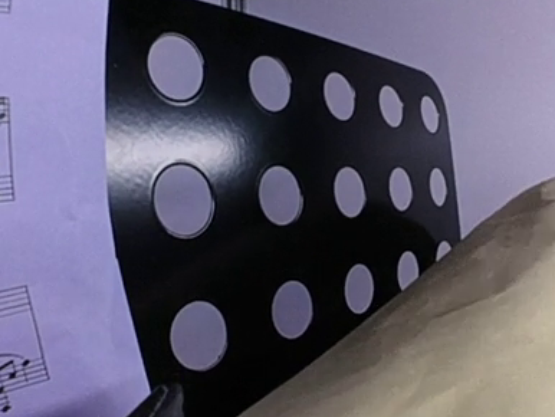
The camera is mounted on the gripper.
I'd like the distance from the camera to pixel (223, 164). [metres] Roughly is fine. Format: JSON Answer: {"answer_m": 0.16}
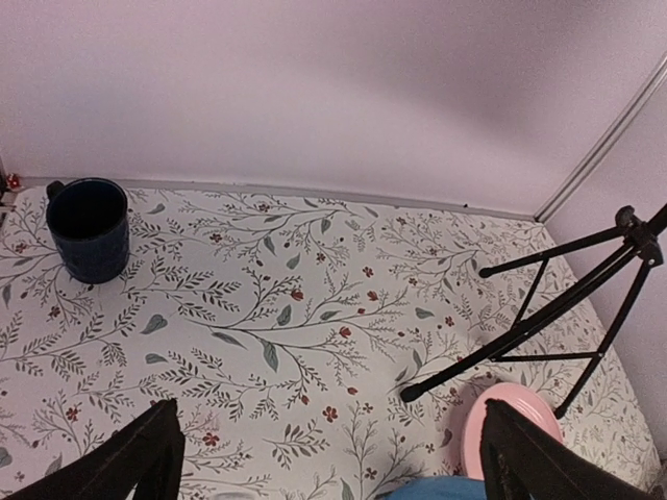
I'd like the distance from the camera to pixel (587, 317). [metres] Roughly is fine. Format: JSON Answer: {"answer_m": 0.65}
